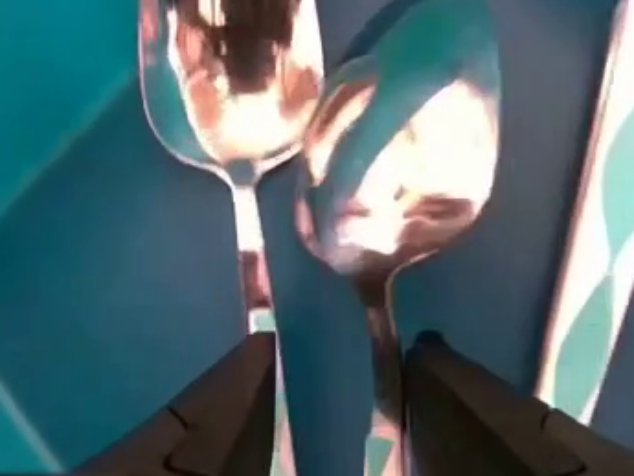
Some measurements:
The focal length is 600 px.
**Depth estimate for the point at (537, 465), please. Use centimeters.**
~6.2 centimeters

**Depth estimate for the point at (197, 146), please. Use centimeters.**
~11.6 centimeters

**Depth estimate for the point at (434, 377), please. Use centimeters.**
~8.8 centimeters

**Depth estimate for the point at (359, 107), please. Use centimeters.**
~10.5 centimeters

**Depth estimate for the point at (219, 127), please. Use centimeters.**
~11.4 centimeters

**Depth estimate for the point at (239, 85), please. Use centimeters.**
~11.2 centimeters

